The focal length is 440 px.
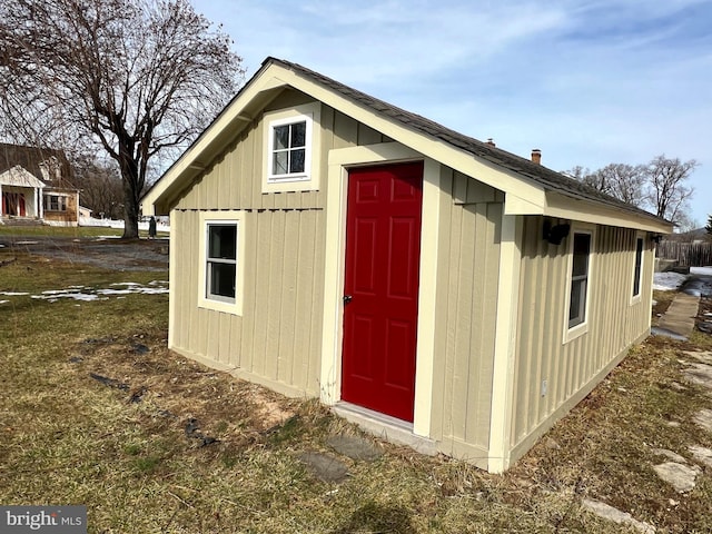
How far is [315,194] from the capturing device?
4.72 m

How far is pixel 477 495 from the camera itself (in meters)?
3.18

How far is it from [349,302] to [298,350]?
3.00 ft

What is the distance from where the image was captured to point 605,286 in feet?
18.8

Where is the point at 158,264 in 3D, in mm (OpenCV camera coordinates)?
(-8144, -115, 18250)

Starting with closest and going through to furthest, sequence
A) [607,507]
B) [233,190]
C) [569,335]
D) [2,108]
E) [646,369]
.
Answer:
1. [607,507]
2. [2,108]
3. [569,335]
4. [233,190]
5. [646,369]

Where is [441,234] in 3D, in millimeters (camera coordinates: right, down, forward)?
(728, -281, 3787)

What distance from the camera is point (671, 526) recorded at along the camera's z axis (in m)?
2.92

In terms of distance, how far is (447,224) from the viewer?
12.3 ft

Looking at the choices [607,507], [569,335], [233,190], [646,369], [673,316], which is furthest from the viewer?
[673,316]

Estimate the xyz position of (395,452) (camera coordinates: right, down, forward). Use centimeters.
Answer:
(34, 160, 382)

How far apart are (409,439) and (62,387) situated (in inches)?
161

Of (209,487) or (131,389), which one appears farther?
(131,389)

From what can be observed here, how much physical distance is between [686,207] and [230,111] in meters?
58.7

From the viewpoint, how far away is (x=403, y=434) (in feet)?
12.9

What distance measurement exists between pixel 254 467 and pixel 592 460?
2.83 metres

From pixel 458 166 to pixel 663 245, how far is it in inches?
1290

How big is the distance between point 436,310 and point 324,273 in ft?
4.39

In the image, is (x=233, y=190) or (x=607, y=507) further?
(x=233, y=190)

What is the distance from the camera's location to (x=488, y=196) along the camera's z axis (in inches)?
138

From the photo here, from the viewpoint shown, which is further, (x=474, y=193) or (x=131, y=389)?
(x=131, y=389)

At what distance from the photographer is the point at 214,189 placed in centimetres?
586

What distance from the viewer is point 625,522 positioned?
2.93 meters
